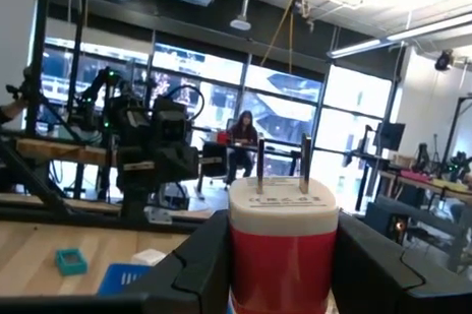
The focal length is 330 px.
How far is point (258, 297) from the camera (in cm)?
9.3
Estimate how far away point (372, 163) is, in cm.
376.7
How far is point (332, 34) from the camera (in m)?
4.532
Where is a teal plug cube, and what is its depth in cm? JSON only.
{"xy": [69, 259], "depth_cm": 53.1}
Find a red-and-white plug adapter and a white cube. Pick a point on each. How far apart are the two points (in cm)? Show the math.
Red-and-white plug adapter: at (282, 207), depth ≈ 9.1 cm
White cube: at (149, 256), depth ≈ 55.6 cm
Offset across the image ≈ 22.6 cm
Depth offset = 55.6 - 9.1 = 46.5 cm
Distance = √(offset across the image² + depth offset²) = √(22.6² + 46.5²) = 51.7 cm
